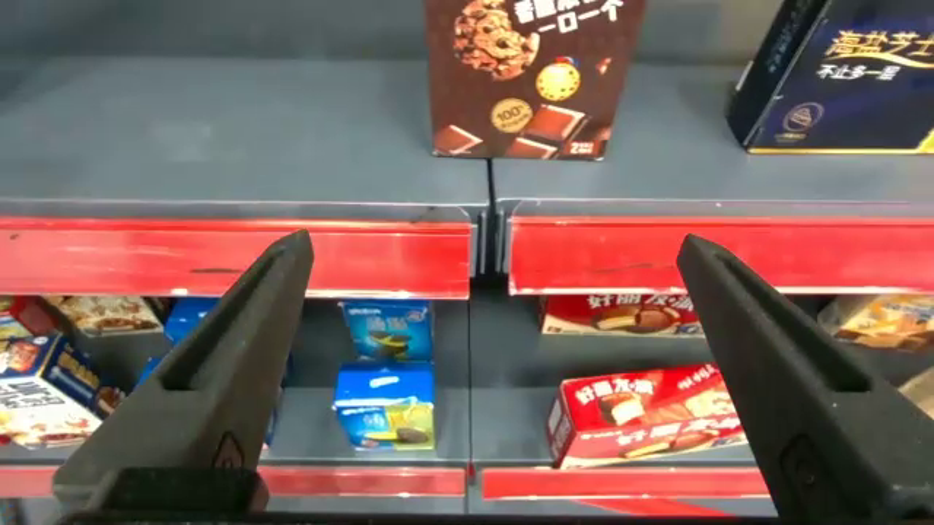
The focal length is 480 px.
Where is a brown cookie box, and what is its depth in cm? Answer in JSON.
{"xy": [498, 38], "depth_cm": 20.8}
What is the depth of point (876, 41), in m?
0.208
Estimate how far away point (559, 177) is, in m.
0.245
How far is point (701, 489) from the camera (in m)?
0.519
